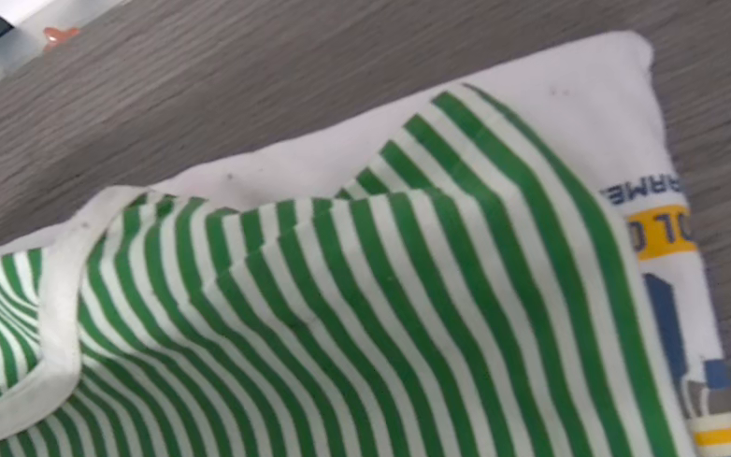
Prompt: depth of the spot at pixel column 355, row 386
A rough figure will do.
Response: Maybe 6 in.

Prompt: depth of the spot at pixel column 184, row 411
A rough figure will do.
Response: Maybe 7 in.

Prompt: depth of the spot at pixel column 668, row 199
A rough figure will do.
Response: Maybe 6 in.

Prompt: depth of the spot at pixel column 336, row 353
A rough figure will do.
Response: Maybe 6 in.

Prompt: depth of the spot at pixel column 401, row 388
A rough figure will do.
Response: Maybe 6 in.

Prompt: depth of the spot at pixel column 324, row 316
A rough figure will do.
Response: Maybe 6 in.

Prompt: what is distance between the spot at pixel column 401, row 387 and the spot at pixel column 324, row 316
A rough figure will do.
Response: I'd say 1 in.

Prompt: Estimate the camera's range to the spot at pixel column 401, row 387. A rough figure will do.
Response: The camera is 6 in from the spot at pixel column 401, row 387.

